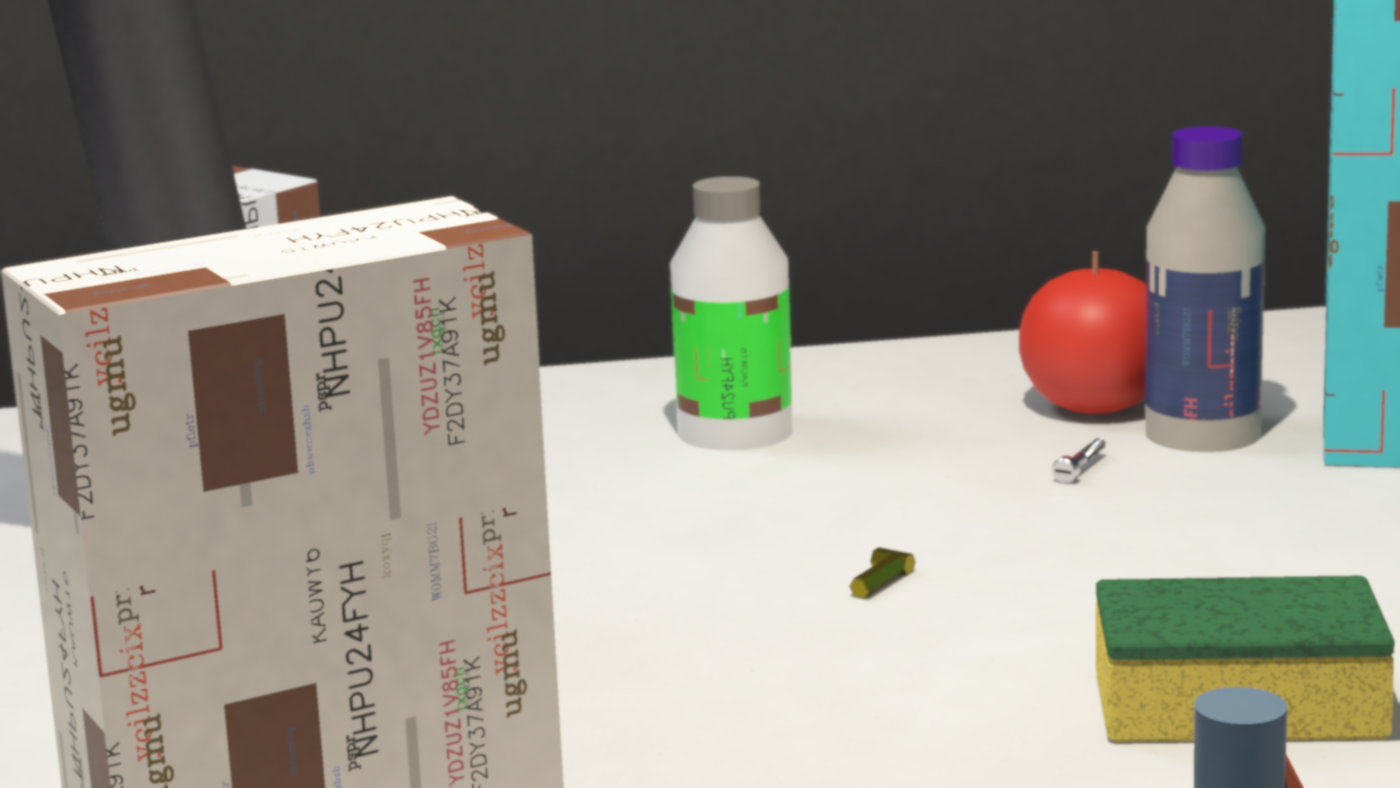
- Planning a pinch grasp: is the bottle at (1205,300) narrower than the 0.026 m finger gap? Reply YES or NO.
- NO
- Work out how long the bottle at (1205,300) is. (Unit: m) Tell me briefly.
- It measures roughly 0.144 m.
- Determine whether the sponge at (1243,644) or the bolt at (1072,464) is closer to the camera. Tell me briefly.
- Looks like the sponge.
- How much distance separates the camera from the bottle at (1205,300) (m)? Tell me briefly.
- I'd say 1.265 m.
